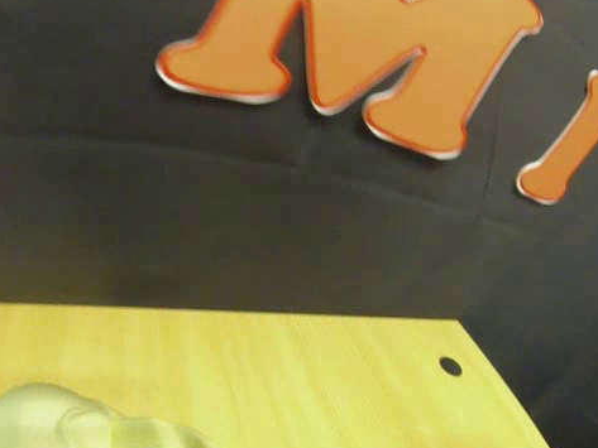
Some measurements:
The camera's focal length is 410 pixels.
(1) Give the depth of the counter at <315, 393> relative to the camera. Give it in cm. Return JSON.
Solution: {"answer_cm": 57.2}
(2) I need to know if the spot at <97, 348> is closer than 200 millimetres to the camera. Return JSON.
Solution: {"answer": false}
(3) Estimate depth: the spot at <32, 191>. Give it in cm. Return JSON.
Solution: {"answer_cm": 38.7}
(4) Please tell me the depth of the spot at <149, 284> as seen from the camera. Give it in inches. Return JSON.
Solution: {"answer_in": 21.3}
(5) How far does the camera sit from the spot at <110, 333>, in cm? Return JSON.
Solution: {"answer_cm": 54.2}
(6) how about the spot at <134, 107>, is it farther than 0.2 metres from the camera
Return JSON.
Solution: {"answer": true}
